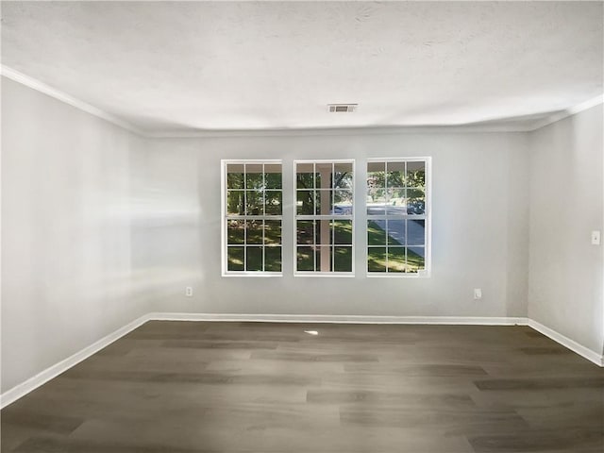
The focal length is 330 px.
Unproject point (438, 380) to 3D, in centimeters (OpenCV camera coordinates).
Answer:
(115, 130, 279)

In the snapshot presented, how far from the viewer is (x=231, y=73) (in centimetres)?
244

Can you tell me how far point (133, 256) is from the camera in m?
4.16

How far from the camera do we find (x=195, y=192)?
4.37m

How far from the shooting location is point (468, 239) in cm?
418

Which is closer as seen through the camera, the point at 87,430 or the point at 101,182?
the point at 87,430

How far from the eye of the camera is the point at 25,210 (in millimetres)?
2588

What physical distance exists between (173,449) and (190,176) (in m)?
3.18

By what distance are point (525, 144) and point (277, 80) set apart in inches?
131

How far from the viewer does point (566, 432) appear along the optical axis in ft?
7.00

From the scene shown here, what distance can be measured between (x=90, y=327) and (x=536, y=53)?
14.5ft

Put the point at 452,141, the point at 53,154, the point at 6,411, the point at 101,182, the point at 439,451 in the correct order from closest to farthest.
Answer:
the point at 439,451 → the point at 6,411 → the point at 53,154 → the point at 101,182 → the point at 452,141

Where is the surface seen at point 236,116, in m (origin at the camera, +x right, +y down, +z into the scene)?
(-0.71, -1.19, 3.58)

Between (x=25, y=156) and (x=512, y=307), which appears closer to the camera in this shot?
(x=25, y=156)

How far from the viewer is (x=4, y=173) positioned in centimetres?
242

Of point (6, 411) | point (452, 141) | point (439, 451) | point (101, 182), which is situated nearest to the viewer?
point (439, 451)

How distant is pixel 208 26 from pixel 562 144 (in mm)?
3771

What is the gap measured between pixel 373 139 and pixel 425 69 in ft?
6.11

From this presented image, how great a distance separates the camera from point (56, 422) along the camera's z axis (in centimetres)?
224

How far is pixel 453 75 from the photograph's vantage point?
2.48 m

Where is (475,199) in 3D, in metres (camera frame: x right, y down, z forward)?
(2.17, -0.34, 4.15)

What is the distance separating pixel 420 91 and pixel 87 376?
3.79 m

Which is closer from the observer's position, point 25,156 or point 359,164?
point 25,156
